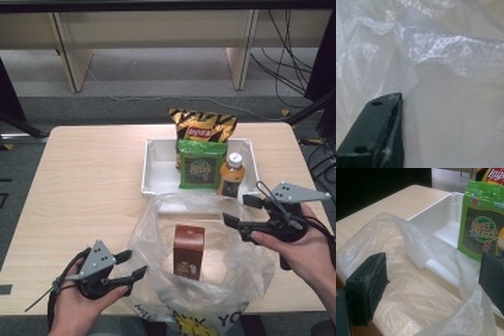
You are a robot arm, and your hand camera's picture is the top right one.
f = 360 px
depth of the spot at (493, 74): 4 inches
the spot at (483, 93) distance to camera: 4 inches
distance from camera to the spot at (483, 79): 4 inches
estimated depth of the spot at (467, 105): 4 inches
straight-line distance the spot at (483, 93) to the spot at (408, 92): 1 inch
